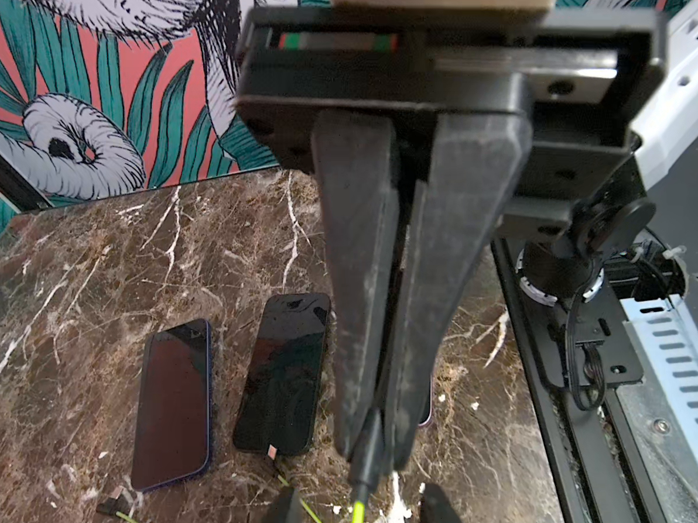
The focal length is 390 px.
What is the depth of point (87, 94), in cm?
56.4
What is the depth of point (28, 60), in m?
0.528
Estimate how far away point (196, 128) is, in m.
0.599
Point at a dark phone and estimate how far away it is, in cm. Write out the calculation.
Location: (175, 395)
Edge pixels: (170, 481), (173, 328)
Size in pixels = √((173 − 170)² + (481 − 328)²) = 153 px
Real size ≈ 14.4 cm
Distance from the camera = focal length × real size / size in pixels = 390 × 14.4 / 153 = 36.7 cm
